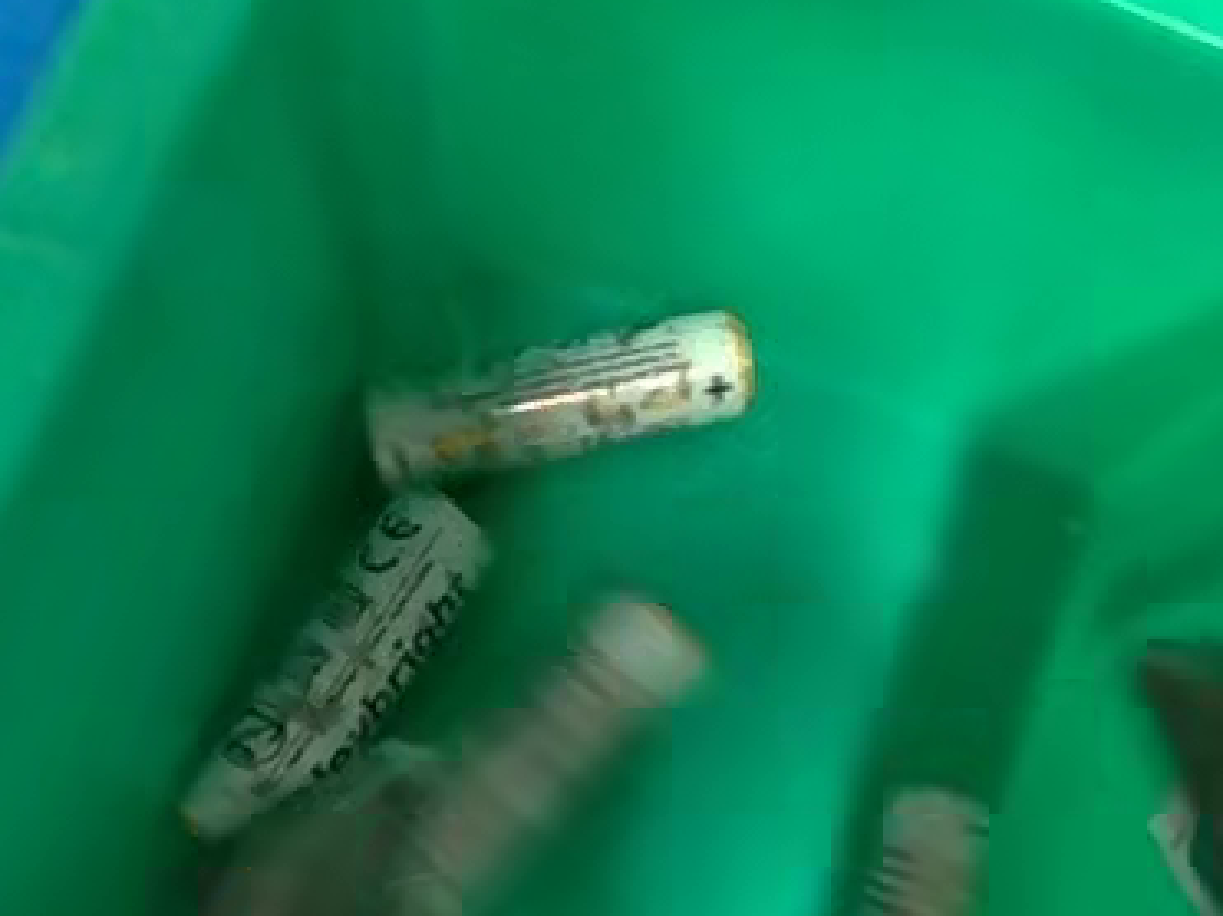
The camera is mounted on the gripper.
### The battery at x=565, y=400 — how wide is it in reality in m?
roughly 0.014 m

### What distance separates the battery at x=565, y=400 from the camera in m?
roughly 0.174 m

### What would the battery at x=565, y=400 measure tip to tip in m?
roughly 0.052 m

